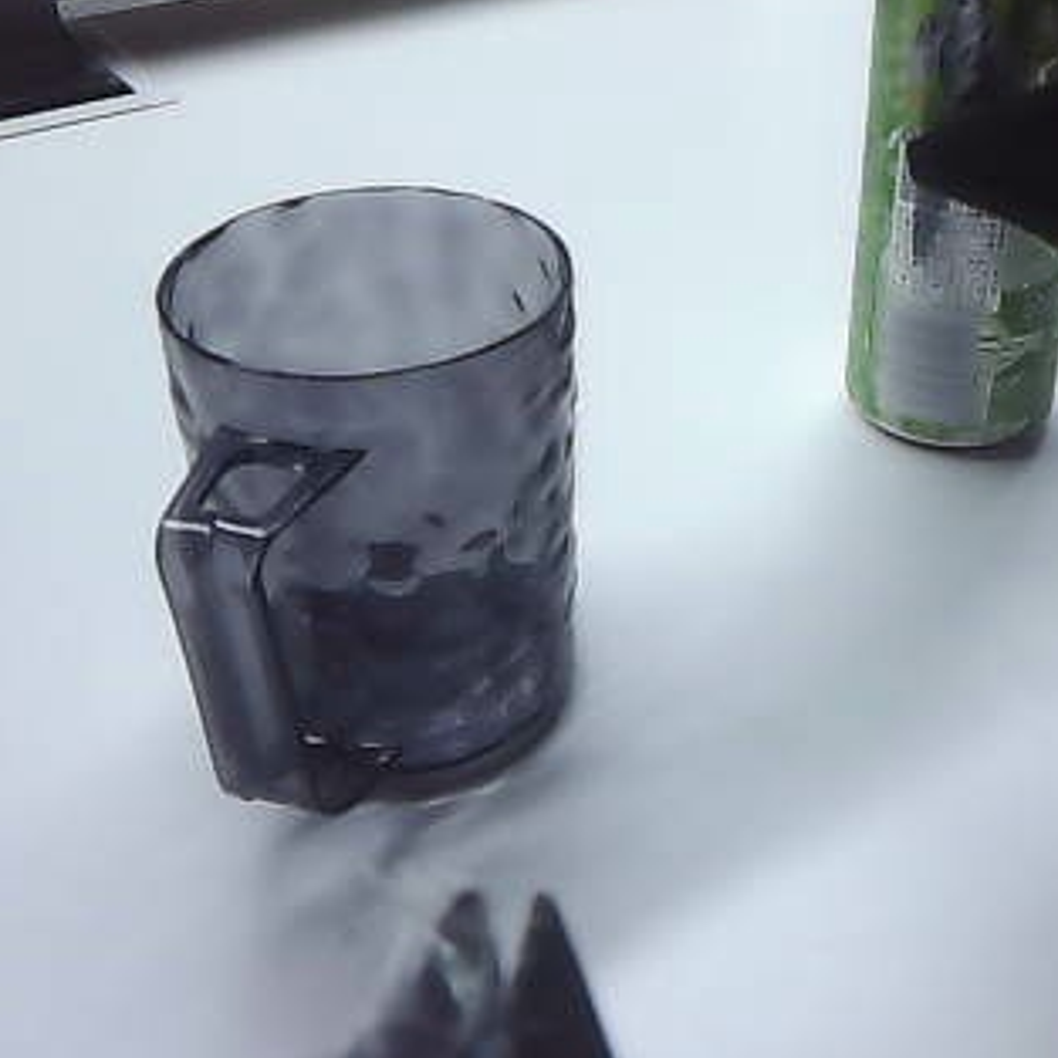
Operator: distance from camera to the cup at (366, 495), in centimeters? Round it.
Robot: Roughly 26 cm.
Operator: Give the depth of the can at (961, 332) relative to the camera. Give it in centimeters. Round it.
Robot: Depth: 38 cm.
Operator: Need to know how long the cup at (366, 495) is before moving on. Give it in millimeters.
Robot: It's about 118 mm long.
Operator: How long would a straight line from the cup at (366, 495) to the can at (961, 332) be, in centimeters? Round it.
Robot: approx 18 cm
